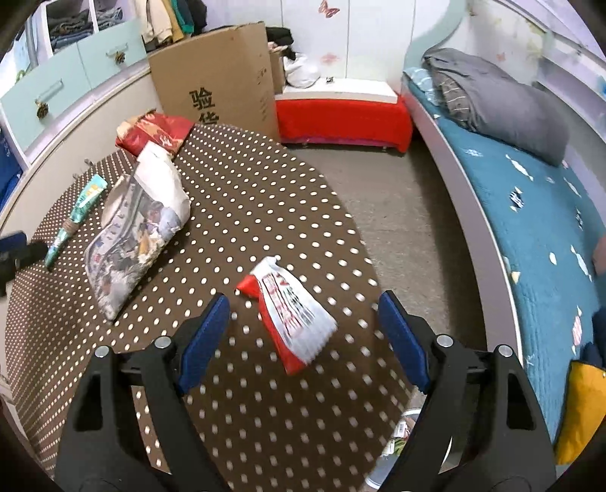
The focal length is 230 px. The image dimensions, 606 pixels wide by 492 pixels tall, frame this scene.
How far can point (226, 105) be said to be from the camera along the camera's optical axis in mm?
813

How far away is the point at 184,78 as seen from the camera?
690mm

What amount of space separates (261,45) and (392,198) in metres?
0.973

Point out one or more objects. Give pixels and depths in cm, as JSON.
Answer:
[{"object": "brown dotted table", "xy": [246, 212], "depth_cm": 17.9}]

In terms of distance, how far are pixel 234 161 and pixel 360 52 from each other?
1423 millimetres

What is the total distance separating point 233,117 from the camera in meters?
0.864

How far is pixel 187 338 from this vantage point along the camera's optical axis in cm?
7.4

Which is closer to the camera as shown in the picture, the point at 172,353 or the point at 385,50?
the point at 172,353

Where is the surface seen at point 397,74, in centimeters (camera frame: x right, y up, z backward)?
(59.5, 103.0, -117.4)

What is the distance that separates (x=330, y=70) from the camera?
122.1 centimetres

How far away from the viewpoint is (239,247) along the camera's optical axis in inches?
6.30

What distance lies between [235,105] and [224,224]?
0.854 m

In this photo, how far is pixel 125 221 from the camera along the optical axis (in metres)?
0.161

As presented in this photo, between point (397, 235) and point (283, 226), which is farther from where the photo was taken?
point (397, 235)

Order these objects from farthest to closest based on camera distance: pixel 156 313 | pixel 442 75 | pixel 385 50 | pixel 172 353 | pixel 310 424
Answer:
pixel 385 50 → pixel 442 75 → pixel 156 313 → pixel 310 424 → pixel 172 353

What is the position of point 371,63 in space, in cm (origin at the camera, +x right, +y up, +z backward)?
(41.4, 107.3, -114.6)

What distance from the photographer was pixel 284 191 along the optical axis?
19.0cm

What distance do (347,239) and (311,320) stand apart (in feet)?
0.212
